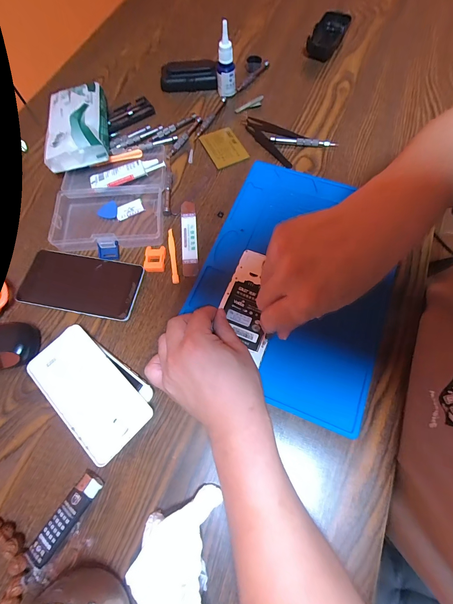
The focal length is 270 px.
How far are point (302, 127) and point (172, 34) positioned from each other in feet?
1.111

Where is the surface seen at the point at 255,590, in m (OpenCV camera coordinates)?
(0.021, 0.206, 0.193)

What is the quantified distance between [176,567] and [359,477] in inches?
7.44

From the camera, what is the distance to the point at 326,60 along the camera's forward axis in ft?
1.624

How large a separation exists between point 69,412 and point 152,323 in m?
0.127

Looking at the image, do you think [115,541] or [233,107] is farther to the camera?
[233,107]

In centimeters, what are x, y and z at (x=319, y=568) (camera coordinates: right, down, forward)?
(6.9, 19.7, 20.1)

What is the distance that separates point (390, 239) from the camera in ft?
0.649

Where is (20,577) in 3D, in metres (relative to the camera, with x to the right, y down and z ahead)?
(-0.185, 0.246, 0.243)

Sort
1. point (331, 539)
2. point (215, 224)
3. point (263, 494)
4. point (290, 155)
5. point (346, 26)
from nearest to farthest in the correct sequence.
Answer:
point (263, 494) → point (331, 539) → point (215, 224) → point (290, 155) → point (346, 26)

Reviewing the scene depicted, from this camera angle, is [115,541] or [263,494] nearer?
[263,494]

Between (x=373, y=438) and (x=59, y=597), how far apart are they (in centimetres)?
31.2

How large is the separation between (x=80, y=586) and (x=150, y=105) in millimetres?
623

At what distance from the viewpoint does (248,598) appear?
19.6 centimetres

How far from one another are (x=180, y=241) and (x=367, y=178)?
0.948 ft

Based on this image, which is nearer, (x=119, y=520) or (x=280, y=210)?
(x=119, y=520)

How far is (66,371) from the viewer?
30.6cm

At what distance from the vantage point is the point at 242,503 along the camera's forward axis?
0.697 feet

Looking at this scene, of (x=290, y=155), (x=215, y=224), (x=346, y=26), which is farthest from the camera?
(x=346, y=26)

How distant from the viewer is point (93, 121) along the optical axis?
422mm

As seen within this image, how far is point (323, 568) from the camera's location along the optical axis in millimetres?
203

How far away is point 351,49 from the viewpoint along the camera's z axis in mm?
509

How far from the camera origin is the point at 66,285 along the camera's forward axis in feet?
1.141
